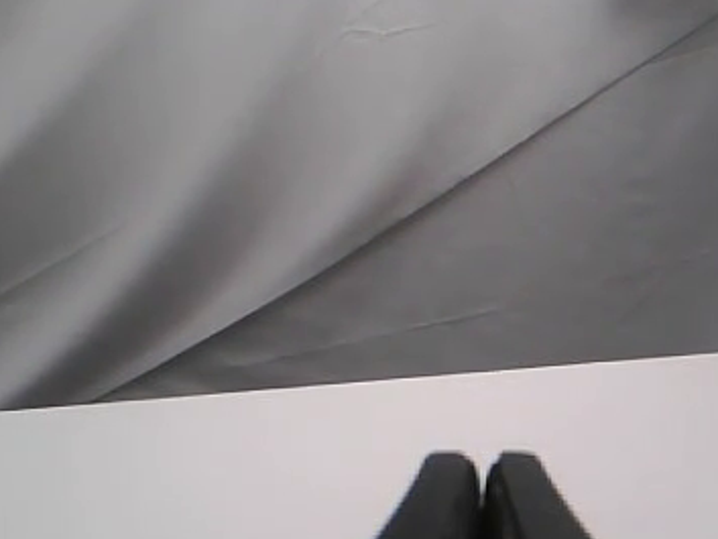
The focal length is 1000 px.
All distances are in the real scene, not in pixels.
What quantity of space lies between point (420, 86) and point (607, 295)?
33.6 centimetres

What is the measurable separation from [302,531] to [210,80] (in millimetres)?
746

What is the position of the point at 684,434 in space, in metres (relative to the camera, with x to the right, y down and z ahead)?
(0.193, 0.098, 0.578)

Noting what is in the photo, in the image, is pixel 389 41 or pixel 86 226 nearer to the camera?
pixel 389 41

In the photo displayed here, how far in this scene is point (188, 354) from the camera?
1354 millimetres

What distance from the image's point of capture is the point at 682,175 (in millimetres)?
1125

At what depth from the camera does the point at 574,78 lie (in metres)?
1.114

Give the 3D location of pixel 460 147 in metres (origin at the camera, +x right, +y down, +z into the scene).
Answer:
(0.119, -0.143, 1.173)

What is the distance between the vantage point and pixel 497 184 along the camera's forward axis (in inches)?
46.52

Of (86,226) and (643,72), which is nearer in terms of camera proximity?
(643,72)

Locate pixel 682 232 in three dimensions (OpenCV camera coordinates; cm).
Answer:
(37.9, -4.3, 114.6)

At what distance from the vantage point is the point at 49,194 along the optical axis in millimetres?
1310

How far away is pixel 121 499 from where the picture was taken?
0.676m

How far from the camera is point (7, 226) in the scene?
52.81 inches

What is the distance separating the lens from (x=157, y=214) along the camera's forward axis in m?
1.287

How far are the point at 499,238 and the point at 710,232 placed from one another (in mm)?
249

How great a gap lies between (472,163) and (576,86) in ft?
0.493

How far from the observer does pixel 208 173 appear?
1255mm

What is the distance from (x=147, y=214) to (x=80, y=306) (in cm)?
15.9

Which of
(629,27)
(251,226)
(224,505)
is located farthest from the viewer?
(251,226)

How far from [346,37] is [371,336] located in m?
0.375

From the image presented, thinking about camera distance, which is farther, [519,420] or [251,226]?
[251,226]

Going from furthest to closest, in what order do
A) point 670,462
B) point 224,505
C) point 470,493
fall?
point 224,505 → point 670,462 → point 470,493
